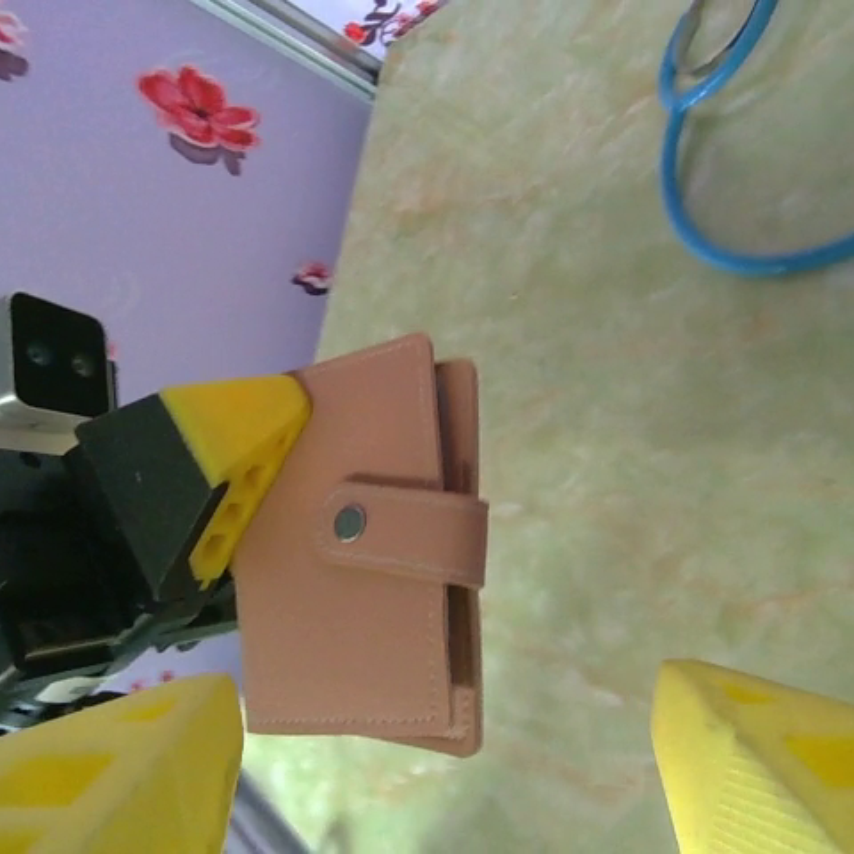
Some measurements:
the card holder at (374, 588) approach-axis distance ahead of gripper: 3.1 inches
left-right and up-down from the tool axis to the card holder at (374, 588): left 0.7 inches and down 1.6 inches
